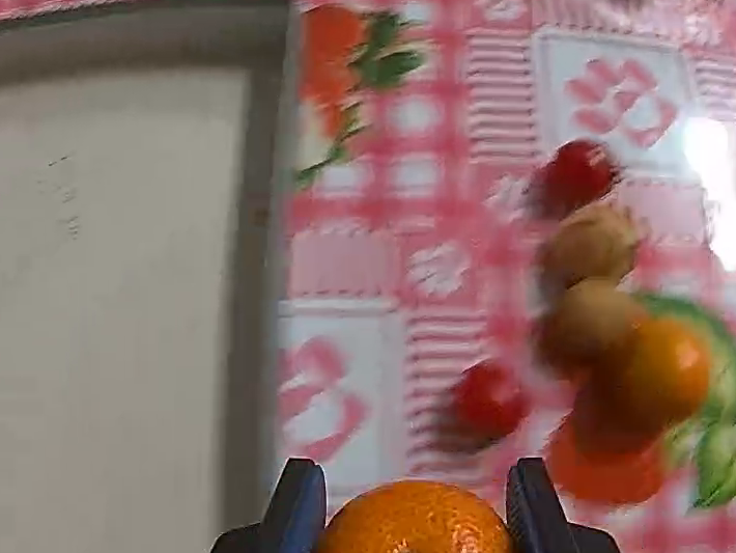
Hey, quick question: would the cherry tomato near (x=492, y=406) be too wide for the gripper if the fingers open to 50 millimeters?
A) No
B) Yes
Answer:
A)
To bring the white tray near (x=44, y=372) to the cherry tomato near (x=492, y=406), should the robot move it toward the left or the right side of the image?
A) right
B) left
Answer:
A)
